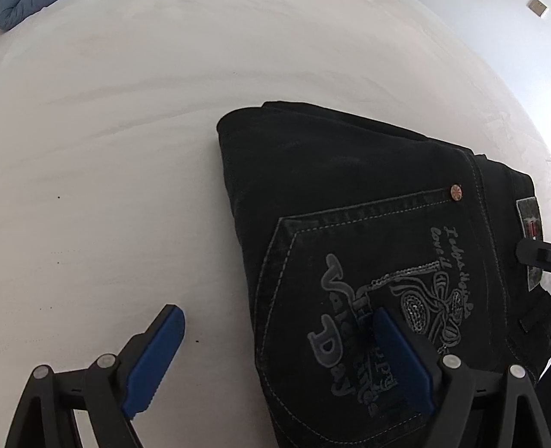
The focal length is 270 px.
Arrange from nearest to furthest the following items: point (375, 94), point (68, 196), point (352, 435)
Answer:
point (352, 435) < point (68, 196) < point (375, 94)

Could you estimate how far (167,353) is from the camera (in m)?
0.094

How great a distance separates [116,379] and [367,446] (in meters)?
0.114

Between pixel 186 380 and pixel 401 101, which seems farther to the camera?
pixel 401 101

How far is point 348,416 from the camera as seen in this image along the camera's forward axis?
9.4 cm

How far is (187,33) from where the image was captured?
204 mm

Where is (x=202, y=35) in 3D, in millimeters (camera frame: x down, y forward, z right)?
(-186, 205, -72)

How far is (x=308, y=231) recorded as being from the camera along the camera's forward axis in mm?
120

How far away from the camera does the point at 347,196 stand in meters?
0.129

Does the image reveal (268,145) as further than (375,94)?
No

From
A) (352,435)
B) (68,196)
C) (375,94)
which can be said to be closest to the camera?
(352,435)

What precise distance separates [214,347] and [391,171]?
0.137 meters

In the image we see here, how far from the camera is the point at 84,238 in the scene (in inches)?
4.99

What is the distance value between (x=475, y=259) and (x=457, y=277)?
0.022 m

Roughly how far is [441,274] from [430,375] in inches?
3.03

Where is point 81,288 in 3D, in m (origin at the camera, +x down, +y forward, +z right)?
(0.036, 0.117, -0.110)

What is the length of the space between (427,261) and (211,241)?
11.9 cm

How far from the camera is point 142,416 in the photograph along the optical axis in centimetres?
10.0

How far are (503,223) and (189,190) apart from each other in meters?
0.219

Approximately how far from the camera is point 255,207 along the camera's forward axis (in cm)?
12.6

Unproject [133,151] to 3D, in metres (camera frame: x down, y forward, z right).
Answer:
(-0.048, 0.152, -0.094)

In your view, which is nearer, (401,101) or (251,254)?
(251,254)

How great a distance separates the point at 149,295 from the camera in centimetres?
12.6
